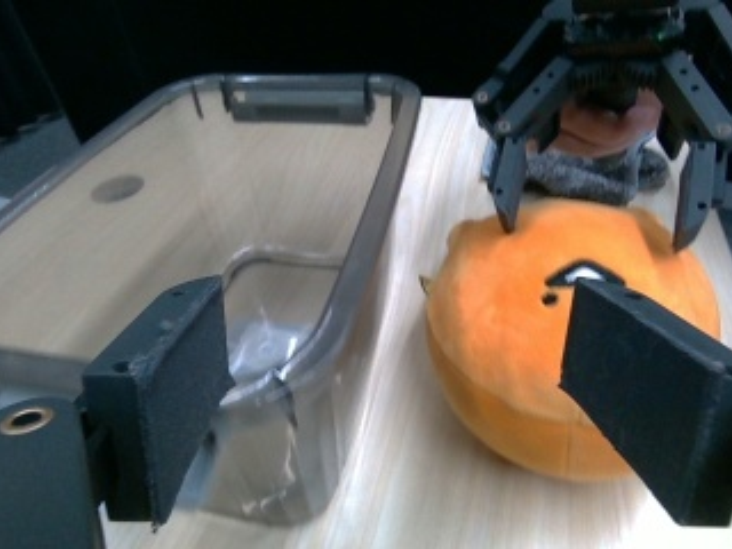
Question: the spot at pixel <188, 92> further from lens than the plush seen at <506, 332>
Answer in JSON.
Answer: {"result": true}

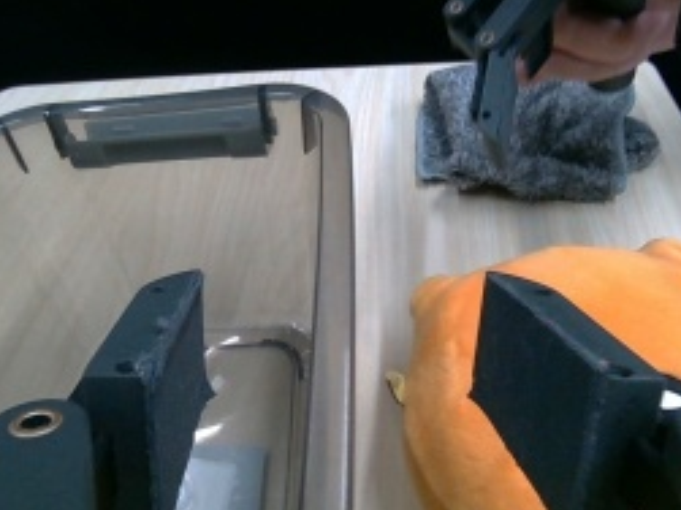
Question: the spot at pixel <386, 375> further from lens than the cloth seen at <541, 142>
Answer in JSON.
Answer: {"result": false}

